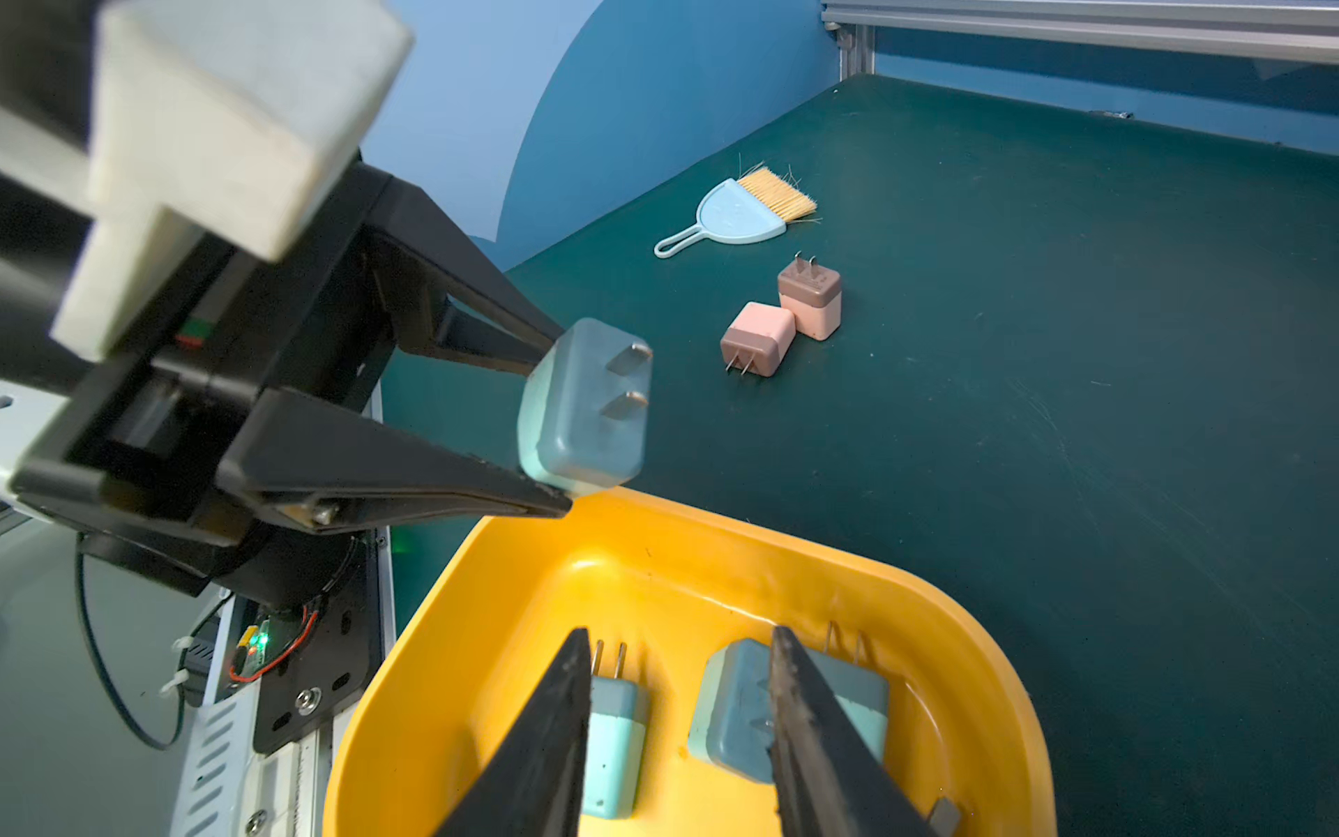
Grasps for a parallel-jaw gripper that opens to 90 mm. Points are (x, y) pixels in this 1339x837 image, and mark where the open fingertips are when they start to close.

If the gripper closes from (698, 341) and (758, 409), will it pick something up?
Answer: No

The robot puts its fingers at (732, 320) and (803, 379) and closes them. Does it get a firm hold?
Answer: Yes

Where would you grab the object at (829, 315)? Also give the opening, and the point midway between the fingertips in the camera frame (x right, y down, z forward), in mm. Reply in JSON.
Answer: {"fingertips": [[729, 319], [845, 320]], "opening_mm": 86, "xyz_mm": [88, -55, 355]}

